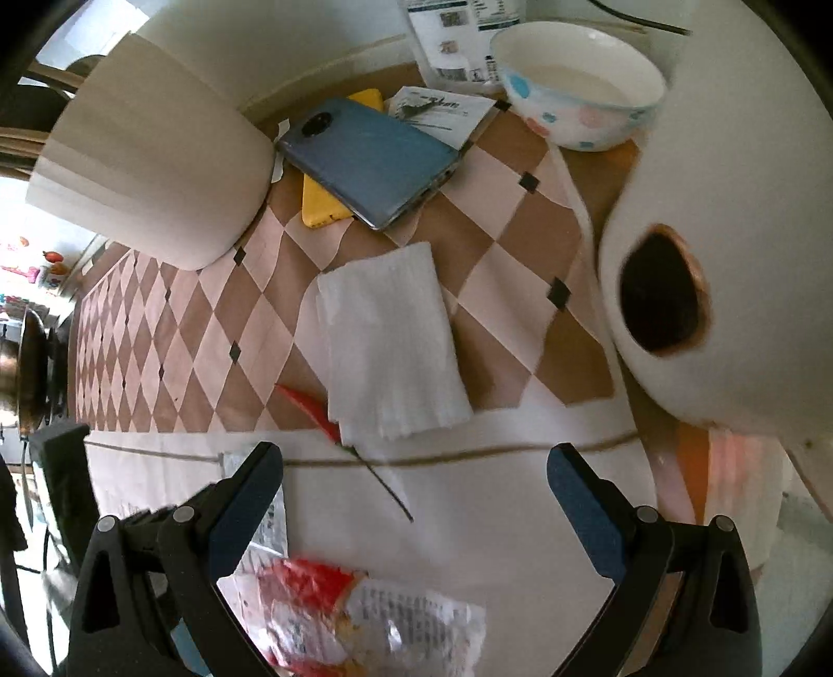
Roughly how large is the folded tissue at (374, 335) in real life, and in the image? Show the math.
True size ~ 10.4 cm
Edges: (356, 260), (401, 438)
Size in the image = sqrt((401 - 356)**2 + (438 - 260)**2) = 184 px
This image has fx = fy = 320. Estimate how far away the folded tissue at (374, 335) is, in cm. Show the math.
Distance = focal length * true size / size in the image = 320 * 10.4 / 184 = 18.1 cm
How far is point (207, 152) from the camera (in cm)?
16.4
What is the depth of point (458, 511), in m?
0.161
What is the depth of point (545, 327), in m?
0.156
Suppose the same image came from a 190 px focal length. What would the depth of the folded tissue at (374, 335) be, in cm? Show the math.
Distance = focal length * true size / size in the image = 190 * 10.4 / 184 = 10.7 cm
